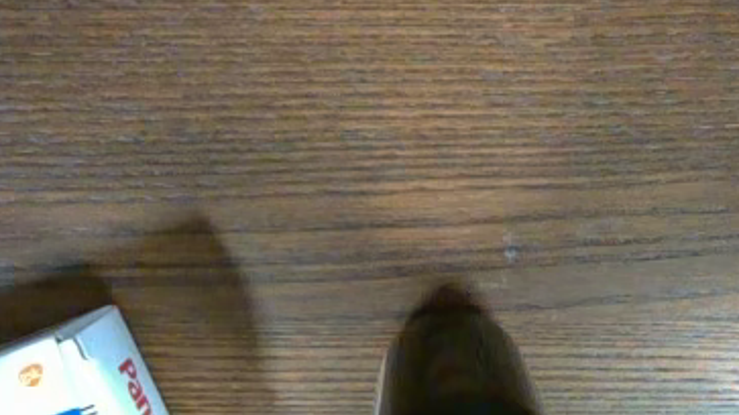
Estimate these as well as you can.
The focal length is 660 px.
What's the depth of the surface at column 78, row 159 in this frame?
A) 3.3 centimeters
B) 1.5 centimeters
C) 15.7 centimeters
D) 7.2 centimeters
C
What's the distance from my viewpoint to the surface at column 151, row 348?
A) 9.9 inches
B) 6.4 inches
B
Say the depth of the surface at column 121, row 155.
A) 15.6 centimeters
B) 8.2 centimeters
A
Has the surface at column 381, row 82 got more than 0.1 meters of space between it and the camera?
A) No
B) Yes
B
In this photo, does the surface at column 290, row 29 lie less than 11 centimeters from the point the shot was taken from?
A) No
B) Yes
A
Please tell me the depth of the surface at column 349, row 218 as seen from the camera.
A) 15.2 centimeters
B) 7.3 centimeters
A
